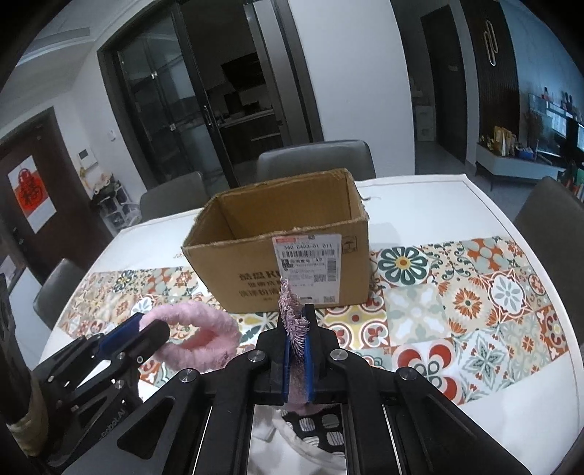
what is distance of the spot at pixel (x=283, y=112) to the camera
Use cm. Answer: It's 137.3 cm away.
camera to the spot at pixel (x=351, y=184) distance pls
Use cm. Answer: 29.2 cm from the camera.
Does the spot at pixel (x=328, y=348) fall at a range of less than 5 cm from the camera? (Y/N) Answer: N.
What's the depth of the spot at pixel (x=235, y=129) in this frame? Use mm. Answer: I'd estimate 3008 mm.
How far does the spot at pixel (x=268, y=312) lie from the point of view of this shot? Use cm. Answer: The depth is 34.7 cm.
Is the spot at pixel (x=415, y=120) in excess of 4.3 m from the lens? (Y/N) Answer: N.
